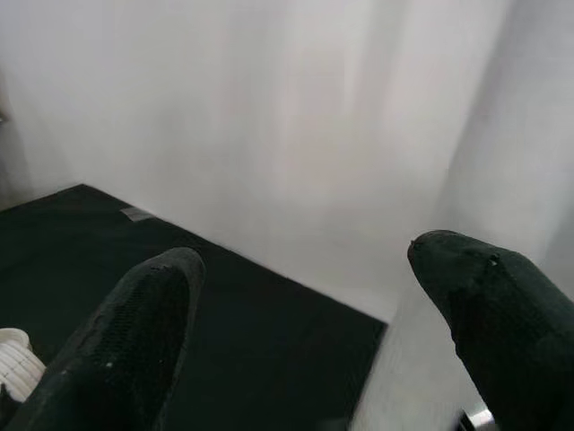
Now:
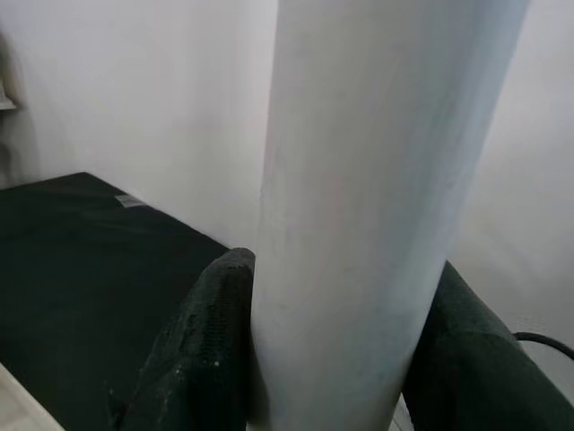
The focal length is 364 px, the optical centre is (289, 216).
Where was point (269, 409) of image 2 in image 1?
moved
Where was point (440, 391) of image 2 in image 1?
on the gripper
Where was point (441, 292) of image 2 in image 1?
on the gripper
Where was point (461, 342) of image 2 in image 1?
on the gripper
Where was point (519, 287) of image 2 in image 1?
hidden
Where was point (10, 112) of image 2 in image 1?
out of view
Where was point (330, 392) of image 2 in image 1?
out of view
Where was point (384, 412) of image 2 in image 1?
on the gripper
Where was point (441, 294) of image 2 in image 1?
on the gripper
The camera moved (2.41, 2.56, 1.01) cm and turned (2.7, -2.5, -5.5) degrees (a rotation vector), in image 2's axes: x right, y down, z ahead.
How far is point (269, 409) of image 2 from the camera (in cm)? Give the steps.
Same point in image 1: it moved, so can't triangulate
Estimated depth ≈ 6.7 cm
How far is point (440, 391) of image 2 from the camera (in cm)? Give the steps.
Same point in image 1: it moves with the camera, so can't triangulate
Estimated depth ≈ 6.0 cm
